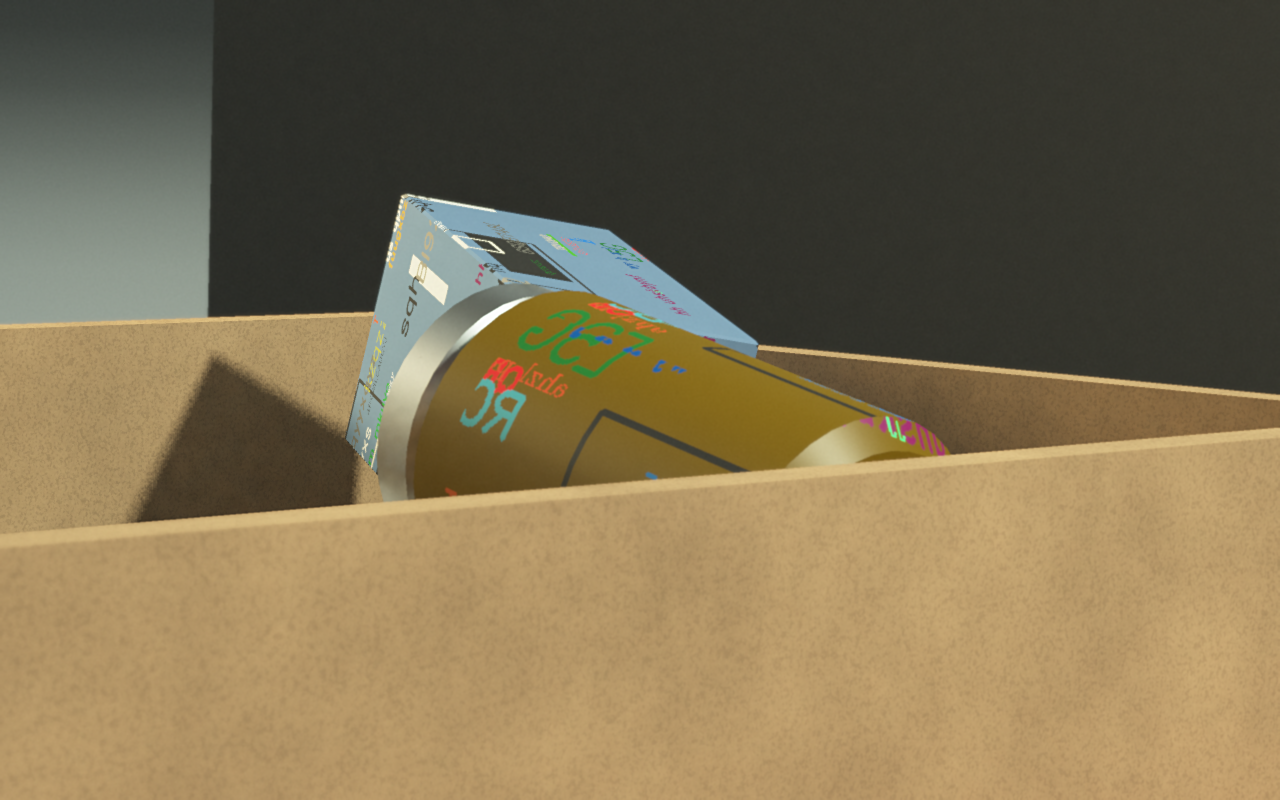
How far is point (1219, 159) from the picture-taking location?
15.901 feet

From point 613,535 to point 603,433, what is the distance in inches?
5.44

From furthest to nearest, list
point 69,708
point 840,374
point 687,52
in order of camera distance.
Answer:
point 687,52
point 840,374
point 69,708

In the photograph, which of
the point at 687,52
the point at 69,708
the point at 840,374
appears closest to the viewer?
the point at 69,708

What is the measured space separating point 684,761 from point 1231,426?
0.294m

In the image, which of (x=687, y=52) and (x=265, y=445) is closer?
(x=265, y=445)

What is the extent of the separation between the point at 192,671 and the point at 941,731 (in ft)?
0.659

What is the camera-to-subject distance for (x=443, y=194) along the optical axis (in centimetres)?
595.7

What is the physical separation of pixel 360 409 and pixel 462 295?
0.260ft

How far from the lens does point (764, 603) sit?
2.376 ft

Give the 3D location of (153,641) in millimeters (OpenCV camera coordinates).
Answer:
(-80, 40, 615)

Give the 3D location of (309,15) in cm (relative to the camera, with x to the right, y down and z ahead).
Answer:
(-54.6, -63.5, 618.4)

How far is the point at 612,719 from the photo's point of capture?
69.6 cm

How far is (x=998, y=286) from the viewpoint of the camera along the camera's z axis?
5126 millimetres

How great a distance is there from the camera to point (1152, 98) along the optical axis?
492.2cm

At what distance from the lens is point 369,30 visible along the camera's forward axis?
239.12 inches

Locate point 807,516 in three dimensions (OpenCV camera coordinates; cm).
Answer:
(3.3, 2.3, 73.1)

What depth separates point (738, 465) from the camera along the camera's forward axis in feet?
2.634

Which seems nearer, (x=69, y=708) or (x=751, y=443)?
(x=69, y=708)

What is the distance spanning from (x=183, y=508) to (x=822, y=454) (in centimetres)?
36.4

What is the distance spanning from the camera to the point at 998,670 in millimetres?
780

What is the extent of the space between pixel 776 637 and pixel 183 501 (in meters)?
0.422
